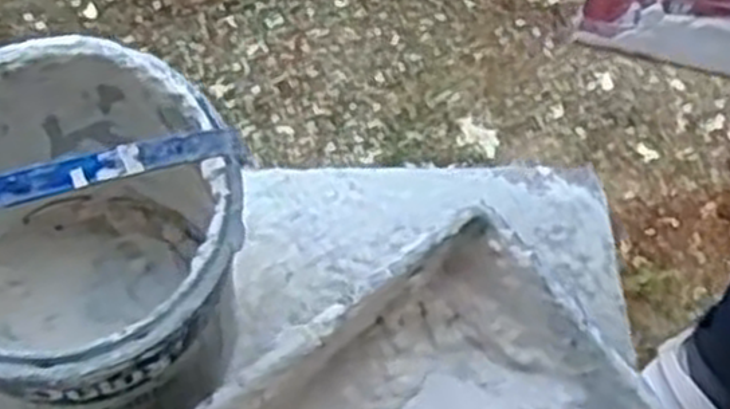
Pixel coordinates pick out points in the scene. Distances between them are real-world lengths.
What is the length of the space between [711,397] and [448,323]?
563 millimetres

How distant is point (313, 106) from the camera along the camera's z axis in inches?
54.48

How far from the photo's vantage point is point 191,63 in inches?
54.65

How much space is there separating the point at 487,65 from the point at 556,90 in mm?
96

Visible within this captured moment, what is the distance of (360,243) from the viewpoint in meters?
0.631

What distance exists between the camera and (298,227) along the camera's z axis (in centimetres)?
63.5

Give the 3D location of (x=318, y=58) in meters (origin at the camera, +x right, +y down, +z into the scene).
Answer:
(-0.062, -0.196, 1.409)

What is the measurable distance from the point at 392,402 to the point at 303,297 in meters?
0.082

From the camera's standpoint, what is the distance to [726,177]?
1.394 meters

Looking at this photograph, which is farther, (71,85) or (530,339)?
(530,339)

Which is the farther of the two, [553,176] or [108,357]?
[553,176]

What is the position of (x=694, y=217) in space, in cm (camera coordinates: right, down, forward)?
(42.0, 1.6, 137.1)

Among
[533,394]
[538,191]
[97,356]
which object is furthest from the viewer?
[538,191]

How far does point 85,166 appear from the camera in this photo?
0.363m

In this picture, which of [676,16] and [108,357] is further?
[676,16]

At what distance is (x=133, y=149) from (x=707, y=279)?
1.087m

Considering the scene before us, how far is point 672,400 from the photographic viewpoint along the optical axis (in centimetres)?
104.6

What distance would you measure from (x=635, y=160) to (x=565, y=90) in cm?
12.8

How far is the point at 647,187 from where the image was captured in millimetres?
1383

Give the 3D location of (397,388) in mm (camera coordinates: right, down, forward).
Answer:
(17, 98, 574)

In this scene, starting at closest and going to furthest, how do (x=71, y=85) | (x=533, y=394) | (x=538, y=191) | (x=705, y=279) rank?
(x=71, y=85), (x=533, y=394), (x=538, y=191), (x=705, y=279)

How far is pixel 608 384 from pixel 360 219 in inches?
6.94

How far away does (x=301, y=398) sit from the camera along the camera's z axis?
562 millimetres
